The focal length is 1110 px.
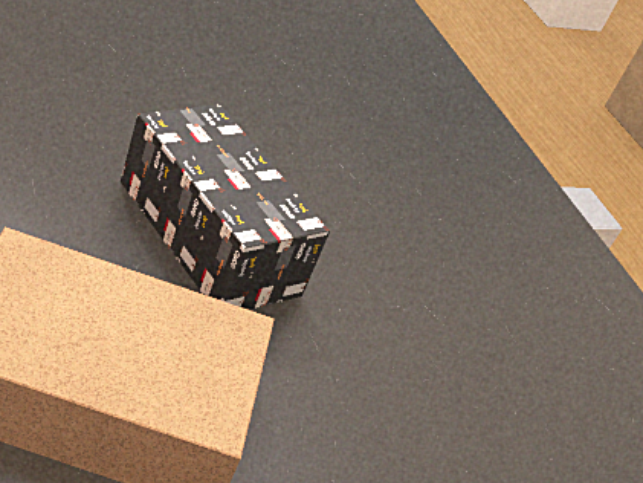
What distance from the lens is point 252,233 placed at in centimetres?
68.5

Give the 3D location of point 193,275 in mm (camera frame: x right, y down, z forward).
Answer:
(-84, 23, 723)

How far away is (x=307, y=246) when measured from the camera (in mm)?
711

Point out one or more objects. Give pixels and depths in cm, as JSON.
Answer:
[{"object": "box", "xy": [222, 207], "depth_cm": 69.5}]

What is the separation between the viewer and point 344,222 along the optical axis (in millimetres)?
831

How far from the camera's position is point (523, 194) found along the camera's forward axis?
37.09 inches

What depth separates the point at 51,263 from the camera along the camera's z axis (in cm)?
62.1

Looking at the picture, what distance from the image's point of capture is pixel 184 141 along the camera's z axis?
0.74m

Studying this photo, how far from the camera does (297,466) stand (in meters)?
0.63

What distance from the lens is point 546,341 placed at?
31.46 inches
